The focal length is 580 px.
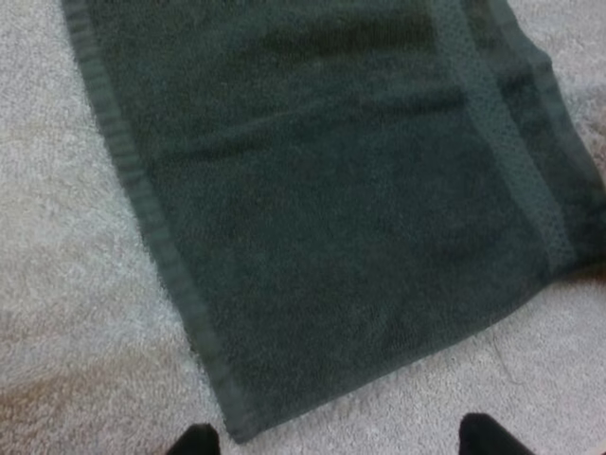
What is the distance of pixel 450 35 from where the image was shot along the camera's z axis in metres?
0.36

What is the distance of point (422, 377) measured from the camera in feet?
1.01

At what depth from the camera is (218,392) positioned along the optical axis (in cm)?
27.2

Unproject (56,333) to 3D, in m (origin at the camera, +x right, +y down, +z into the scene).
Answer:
(-0.118, 0.043, 0.265)

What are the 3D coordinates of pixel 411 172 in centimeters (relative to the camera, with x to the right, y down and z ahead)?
(5.6, -3.7, 33.3)

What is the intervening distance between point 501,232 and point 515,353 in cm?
6.8

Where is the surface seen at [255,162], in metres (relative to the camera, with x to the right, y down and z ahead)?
(-0.032, -0.040, 0.307)

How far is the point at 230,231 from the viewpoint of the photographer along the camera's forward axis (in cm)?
29.4

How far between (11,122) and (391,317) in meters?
0.21

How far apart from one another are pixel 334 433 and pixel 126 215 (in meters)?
0.15

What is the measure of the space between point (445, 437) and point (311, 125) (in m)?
0.18

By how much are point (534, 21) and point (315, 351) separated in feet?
0.88

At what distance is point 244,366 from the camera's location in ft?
0.90

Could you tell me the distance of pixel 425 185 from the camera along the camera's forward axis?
332mm

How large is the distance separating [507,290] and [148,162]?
20.5 cm

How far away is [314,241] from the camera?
0.999 ft

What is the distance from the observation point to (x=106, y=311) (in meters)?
0.27

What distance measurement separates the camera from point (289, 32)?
32.5 centimetres
